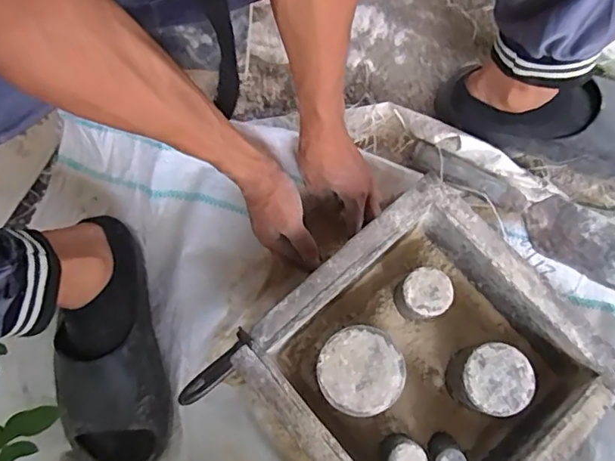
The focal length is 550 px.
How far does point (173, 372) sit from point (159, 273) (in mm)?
111

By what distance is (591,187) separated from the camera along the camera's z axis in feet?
2.01

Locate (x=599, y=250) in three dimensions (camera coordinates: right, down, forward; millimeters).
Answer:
(310, 21, 582)

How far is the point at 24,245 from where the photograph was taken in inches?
17.31

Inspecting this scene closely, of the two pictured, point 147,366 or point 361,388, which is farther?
point 147,366

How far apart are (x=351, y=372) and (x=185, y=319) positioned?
19.2cm

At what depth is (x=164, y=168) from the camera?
0.58 meters

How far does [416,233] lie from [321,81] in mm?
204

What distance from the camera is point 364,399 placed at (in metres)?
0.46

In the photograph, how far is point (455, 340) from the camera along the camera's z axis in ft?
1.75

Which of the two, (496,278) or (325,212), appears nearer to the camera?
(496,278)

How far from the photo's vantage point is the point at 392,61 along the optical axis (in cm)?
66.5

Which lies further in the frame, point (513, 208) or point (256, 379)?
point (513, 208)

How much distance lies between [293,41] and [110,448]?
42.0cm

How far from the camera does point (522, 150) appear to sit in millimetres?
607

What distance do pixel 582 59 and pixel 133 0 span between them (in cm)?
35.5

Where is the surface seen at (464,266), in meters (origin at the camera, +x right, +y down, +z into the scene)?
(0.151, 0.035, 0.531)

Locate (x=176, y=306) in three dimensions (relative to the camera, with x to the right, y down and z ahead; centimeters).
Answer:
(-13.5, 7.8, 56.6)

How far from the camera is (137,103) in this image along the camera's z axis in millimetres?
386

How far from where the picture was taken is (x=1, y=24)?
0.29 metres

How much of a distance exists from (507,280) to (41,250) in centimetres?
39.5
